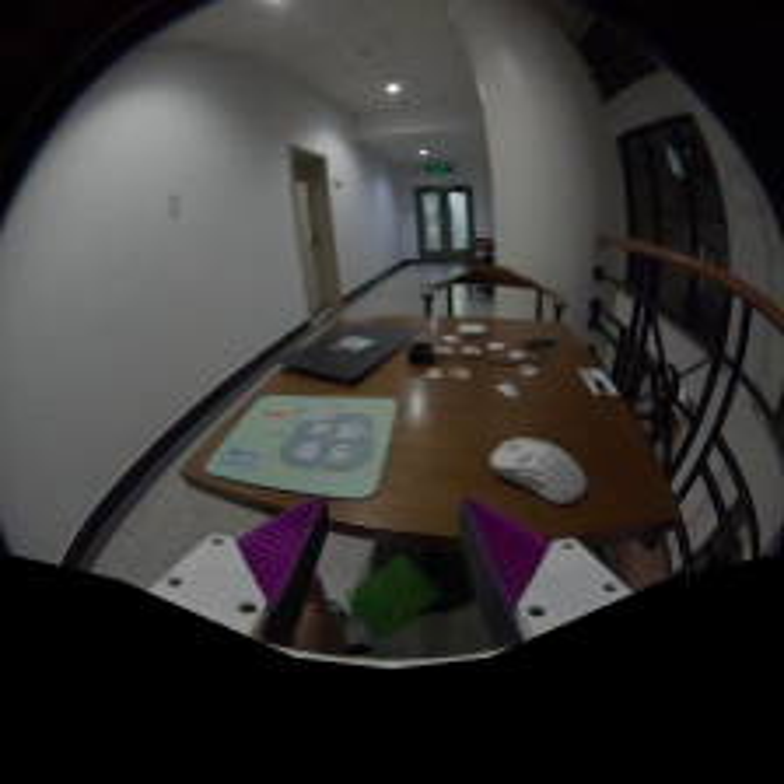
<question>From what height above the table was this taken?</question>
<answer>~0.274 metres</answer>
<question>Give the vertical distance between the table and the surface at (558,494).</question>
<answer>~0.016 metres</answer>
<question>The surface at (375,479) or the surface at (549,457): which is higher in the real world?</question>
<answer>the surface at (549,457)</answer>
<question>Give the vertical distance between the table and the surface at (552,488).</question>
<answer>~0.021 metres</answer>
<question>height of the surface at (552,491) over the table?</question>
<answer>~0.018 metres</answer>
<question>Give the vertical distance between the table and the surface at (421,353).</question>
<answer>~0.023 metres</answer>
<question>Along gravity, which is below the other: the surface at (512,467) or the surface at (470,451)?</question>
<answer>the surface at (470,451)</answer>
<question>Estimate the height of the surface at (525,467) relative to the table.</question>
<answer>~0.033 metres</answer>
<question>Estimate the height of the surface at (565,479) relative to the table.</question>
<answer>~0.028 metres</answer>
